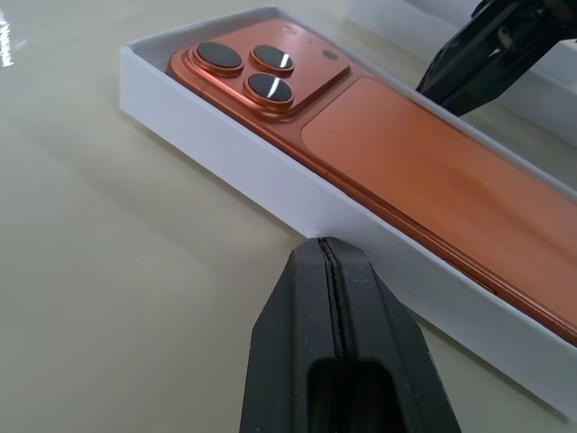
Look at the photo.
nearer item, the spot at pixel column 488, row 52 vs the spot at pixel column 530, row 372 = The spot at pixel column 530, row 372
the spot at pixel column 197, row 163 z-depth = 0.11 metres
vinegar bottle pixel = Not in the image
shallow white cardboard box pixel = column 270, row 194
